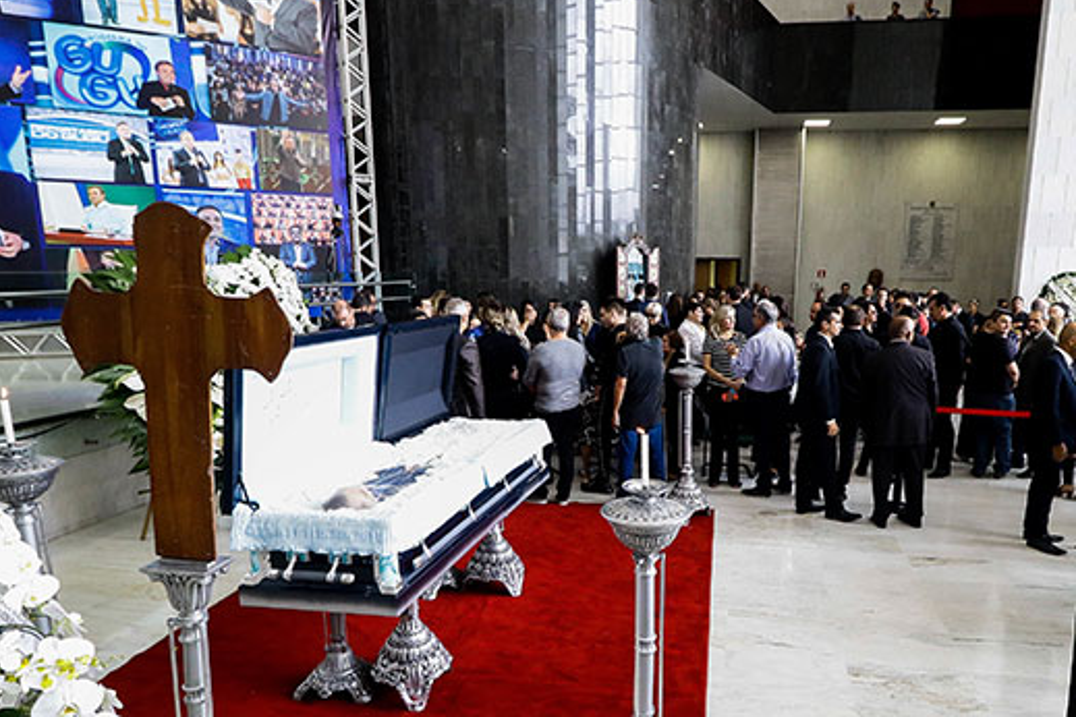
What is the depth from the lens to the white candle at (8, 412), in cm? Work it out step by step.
Edges: (2, 387), (10, 445)
Physical span across the line of sight: about 20.0 cm
Apparent span = sqrt((10 - 2)^2 + (445 - 387)^2) = 59 px
Focal length: about 710 px
Depth = focal length * physical span / apparent span = 710 * 20.0 / 59 = 240.7 cm
